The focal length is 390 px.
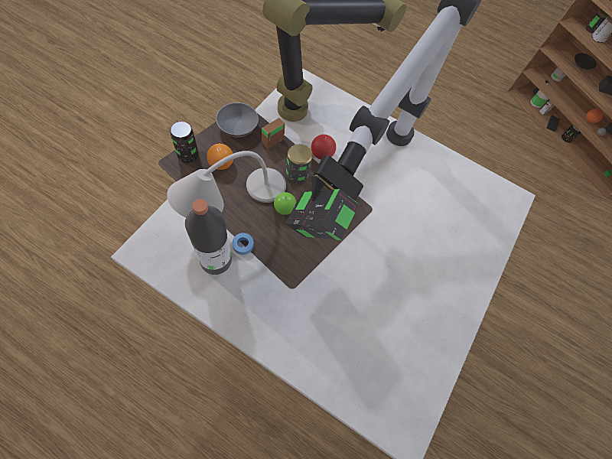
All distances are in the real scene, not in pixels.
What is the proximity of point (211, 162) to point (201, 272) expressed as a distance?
1.099 ft

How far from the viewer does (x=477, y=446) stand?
162.7 centimetres

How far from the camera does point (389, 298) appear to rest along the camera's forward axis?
1.10 metres

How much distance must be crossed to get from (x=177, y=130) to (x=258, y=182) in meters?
0.27

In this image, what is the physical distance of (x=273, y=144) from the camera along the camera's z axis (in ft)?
4.21

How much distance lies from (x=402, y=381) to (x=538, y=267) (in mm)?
1407

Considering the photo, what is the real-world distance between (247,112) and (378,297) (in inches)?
28.98

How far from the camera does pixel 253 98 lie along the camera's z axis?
2.33 m

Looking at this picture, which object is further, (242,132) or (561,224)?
(561,224)

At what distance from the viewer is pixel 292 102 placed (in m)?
1.27

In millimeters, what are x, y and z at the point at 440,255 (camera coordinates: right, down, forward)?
(401, 79, 1172)

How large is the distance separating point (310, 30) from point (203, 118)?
1.02 m

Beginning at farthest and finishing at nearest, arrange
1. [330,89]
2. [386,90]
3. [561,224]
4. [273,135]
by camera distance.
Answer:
[561,224] > [330,89] > [273,135] > [386,90]

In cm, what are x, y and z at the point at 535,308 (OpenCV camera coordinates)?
(112.0, 38.7, 192.0)

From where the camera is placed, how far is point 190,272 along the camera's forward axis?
1076 millimetres

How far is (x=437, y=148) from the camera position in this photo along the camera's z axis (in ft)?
4.43

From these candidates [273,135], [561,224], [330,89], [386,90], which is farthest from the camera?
[561,224]

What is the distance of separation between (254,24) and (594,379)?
277.1 centimetres

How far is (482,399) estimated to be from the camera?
1710mm

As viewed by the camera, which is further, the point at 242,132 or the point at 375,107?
the point at 242,132

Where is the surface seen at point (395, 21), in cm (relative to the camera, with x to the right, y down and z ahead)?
(25.5, -59.4, 112.2)

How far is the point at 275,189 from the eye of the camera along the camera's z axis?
3.918 feet

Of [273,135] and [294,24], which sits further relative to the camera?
[273,135]
